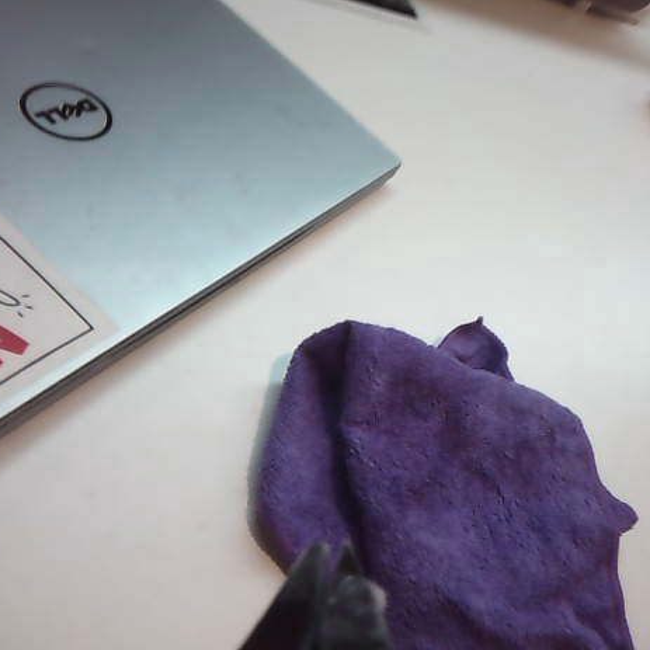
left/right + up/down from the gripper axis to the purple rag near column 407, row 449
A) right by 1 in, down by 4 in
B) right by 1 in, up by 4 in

A

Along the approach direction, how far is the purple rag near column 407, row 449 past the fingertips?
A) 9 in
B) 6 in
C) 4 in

B

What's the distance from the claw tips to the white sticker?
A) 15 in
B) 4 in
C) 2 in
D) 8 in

D

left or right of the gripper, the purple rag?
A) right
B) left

A

